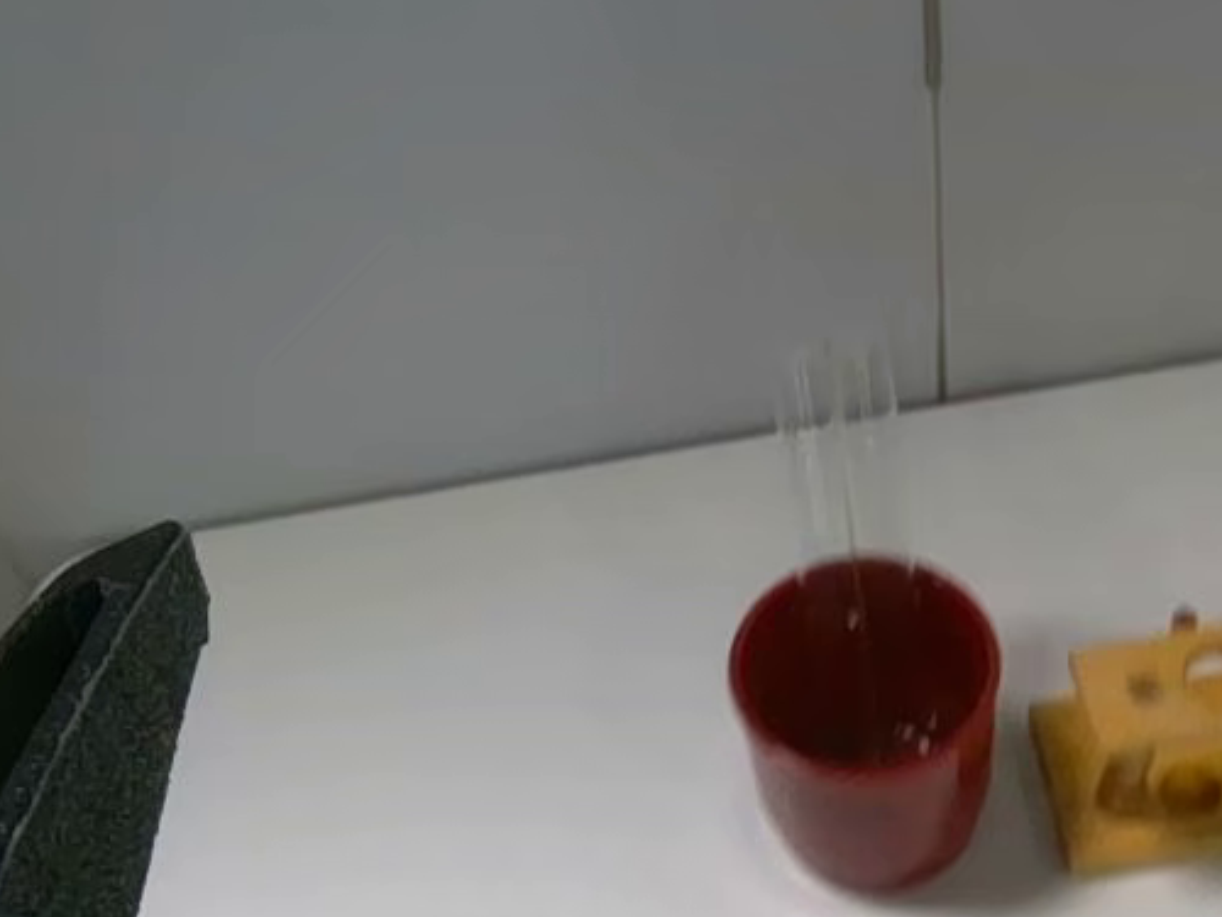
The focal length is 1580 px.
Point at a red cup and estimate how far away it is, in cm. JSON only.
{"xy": [863, 659], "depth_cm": 52.9}
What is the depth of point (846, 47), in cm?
52.4
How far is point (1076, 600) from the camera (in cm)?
59.0
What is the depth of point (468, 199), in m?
0.56
